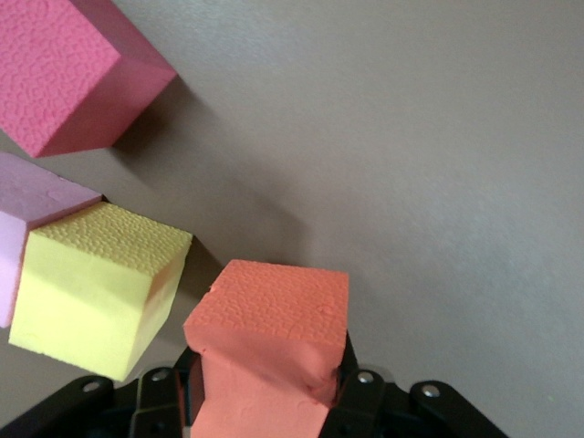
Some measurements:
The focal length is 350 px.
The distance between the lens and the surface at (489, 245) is 212 mm.
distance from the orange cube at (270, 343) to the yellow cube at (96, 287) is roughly 93 mm
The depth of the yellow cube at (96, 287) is 164 mm.
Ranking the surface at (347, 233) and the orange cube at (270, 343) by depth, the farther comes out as the surface at (347, 233).
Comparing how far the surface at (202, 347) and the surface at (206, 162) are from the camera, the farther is the surface at (206, 162).
